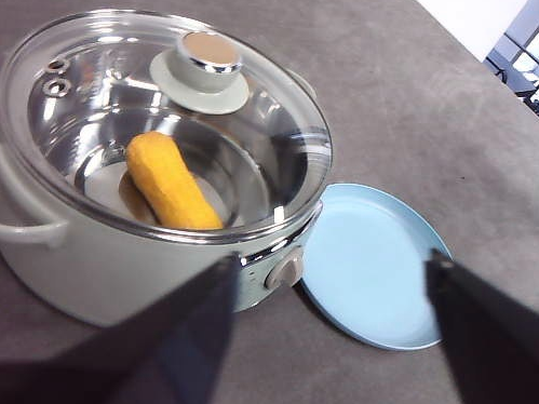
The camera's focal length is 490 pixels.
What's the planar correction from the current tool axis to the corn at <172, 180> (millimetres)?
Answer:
left 126 / down 73
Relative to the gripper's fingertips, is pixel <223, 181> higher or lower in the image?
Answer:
higher
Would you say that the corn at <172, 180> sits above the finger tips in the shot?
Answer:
yes
